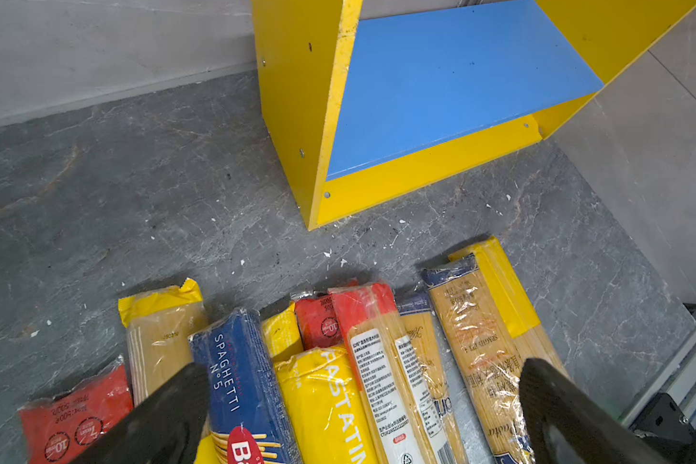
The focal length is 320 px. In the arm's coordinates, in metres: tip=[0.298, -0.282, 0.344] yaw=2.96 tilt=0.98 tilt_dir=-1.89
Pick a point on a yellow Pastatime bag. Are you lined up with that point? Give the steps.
Yellow Pastatime bag: pixel (317, 381)
Spot straight below the gripper: (308, 386)
Offset right in the image ≈ 0.007 m
Offset up in the image ≈ 0.004 m
Image right, in the arm's axes = (cos(yaw), sin(yaw)) = (cos(2.96), sin(2.96)) = (-0.984, 0.181)
Image up, in the arm's axes = (-sin(yaw), cos(yaw)) = (-0.181, -0.984)
Move = offset right * image right + offset up * image up = 0.007 * (-0.984, 0.181) + 0.004 * (-0.181, -0.984) = (-0.008, -0.003) m
Target = tip + move = (0.298, -0.282) + (-0.008, -0.003) = (0.290, -0.285) m
Distance to move = sqrt((-0.008)^2 + (-0.003)^2) = 0.009 m
Lined up (within 0.02 m)? 0.009 < 0.02, so yes
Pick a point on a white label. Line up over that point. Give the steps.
White label: pixel (397, 435)
Spot straight below the gripper: (308, 386)
Offset right in the image ≈ 0.087 m
Offset up in the image ≈ -0.040 m
Image right, in the arm's axes = (cos(yaw), sin(yaw)) = (cos(2.96), sin(2.96)) = (-0.984, 0.181)
Image up, in the arm's axes = (-sin(yaw), cos(yaw)) = (-0.181, -0.984)
Move = offset right * image right + offset up * image up = 0.087 * (-0.984, 0.181) + (-0.040) * (-0.181, -0.984) = (-0.078, 0.055) m
Target = tip + move = (0.298, -0.282) + (-0.078, 0.055) = (0.220, -0.227) m
Distance to move = sqrt((-0.078)^2 + 0.055^2) = 0.095 m
Already lined up (within 0.02 m)? 0.095 >= 0.02, so no
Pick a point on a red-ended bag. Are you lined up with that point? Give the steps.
Red-ended bag: pixel (64, 423)
Spot straight below the gripper: (308, 386)
Offset right in the image ≈ -0.220 m
Offset up in the image ≈ -0.025 m
Image right, in the arm's axes = (cos(yaw), sin(yaw)) = (cos(2.96), sin(2.96)) = (-0.984, 0.181)
Image up, in the arm's axes = (-sin(yaw), cos(yaw)) = (-0.181, -0.984)
Move = offset right * image right + offset up * image up = -0.220 * (-0.984, 0.181) + (-0.025) * (-0.181, -0.984) = (0.221, -0.015) m
Target = tip + move = (0.298, -0.282) + (0.221, -0.015) = (0.519, -0.297) m
Distance to move = sqrt(0.221^2 + (-0.015)^2) = 0.222 m
Lined up (within 0.02 m)? 0.222 >= 0.02, so no
